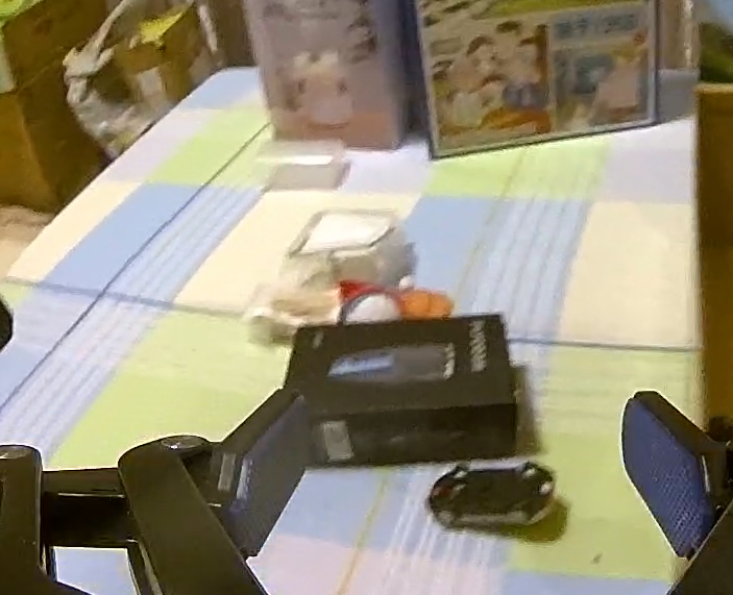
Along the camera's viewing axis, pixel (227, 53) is 188.4 centimeters out.
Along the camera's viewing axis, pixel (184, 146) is 79.9 centimeters out.
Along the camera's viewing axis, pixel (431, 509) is 38.8 centimeters out.
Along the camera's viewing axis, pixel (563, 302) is 51.2 centimeters out.
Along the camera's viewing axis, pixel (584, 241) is 56.3 centimeters out.
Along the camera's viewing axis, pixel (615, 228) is 56.9 centimeters out.
